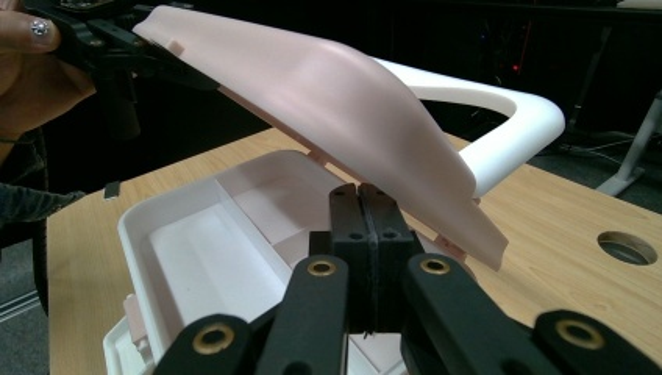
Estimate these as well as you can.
the surface at (651, 153) z distance from camera: 64.6 inches
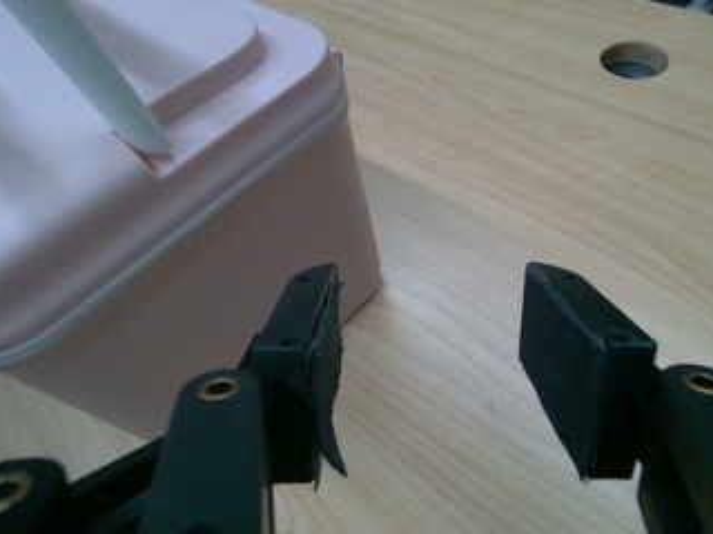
the surface at (16, 332) z distance from camera: 5.4 inches
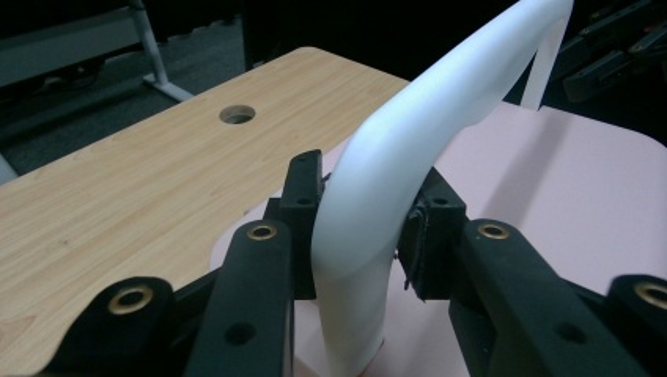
the surface at (101, 253) z distance from camera: 12.1 inches
